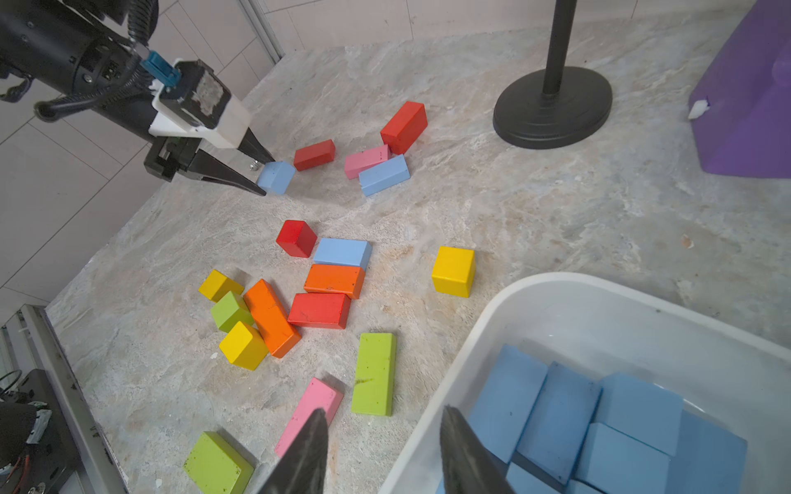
Which way is the white tub at column 555, row 282 from the fingertips, left or right, and how far, in centimeters?
right 10.5 centimetres

Measured only along the gripper's pointing direction, how far away from the fingertips is the white tub at column 555, row 282, in centimeters?
8.6 centimetres

Determine the vertical component, in the gripper camera image, of the white tub at column 555, row 282's offset from the gripper's pointing line. Report lengths in centimeters.
up 0.1 centimetres

